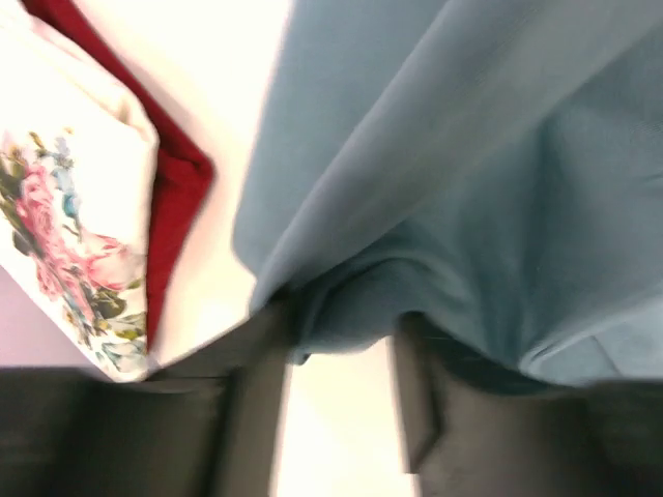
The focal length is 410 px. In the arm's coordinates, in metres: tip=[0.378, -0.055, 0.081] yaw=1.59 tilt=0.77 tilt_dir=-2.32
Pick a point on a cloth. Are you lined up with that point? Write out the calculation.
Cloth: pixel (454, 168)
Spot straight below the gripper: (358, 288)
Error right in the picture ~ 0.025 m
Error up in the picture ~ 0.047 m
Picture right, in the arm's axes = (cos(yaw), sin(yaw)) = (cos(1.59), sin(1.59)) = (-0.019, 1.000)
Picture up, in the arm's axes = (-sin(yaw), cos(yaw)) = (-1.000, -0.019)
Move = error right * picture right + error up * picture up = 0.025 * (-0.019, 1.000) + 0.047 * (-1.000, -0.019) = (-0.047, 0.024) m
New position = tip + move = (0.378, -0.055) + (-0.047, 0.024) = (0.331, -0.031) m
Distance to move = sqrt((-0.047)**2 + 0.024**2) = 0.053 m
Lined up (within 0.02 m)? 0.053 >= 0.02, so no
